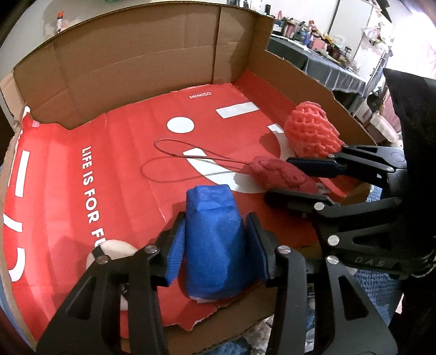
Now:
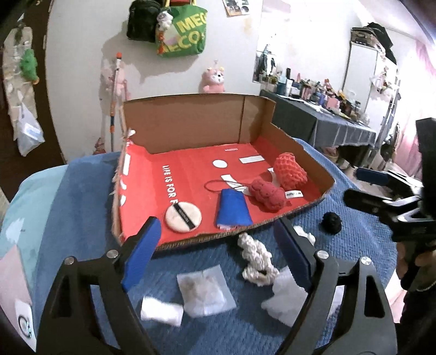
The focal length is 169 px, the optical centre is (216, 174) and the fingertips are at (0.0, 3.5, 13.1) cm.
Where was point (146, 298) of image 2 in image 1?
out of view
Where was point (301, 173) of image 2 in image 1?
[338, 144]
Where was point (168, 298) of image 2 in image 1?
out of view
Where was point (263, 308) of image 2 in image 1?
out of view
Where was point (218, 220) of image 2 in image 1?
[188, 282]
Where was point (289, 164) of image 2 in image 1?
[320, 126]
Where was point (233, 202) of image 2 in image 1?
[214, 224]
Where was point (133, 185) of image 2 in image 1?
[32, 214]
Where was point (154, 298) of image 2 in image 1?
out of view
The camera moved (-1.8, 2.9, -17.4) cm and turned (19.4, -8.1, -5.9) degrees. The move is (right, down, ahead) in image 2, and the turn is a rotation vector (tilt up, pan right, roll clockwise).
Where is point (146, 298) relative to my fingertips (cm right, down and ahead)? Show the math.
In image 1: out of view, so can't triangulate
Depth by eye ≈ 14.0 cm
Right of the camera ≈ -7.9 cm
Down from the camera ≈ 13.9 cm
From the fingertips = (right, down, depth) - fingertips = (-7.9, 13.9, 14.0) - (0.0, 3.5, 13.1) = (-7.9, 10.4, 0.9) cm
Between the fingers? no
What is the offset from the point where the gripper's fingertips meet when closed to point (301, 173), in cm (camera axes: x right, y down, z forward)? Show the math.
In image 1: (338, 144)
Lens distortion: too large to triangulate
Depth by eye ≈ 29.9 cm
Right of the camera ≈ 16.6 cm
Down from the camera ≈ -0.1 cm
From the fingertips = (right, down, depth) - fingertips = (16.6, -0.1, 29.9) - (0.0, 3.5, 13.1) = (16.6, -3.6, 16.8) cm
Between the fingers? no
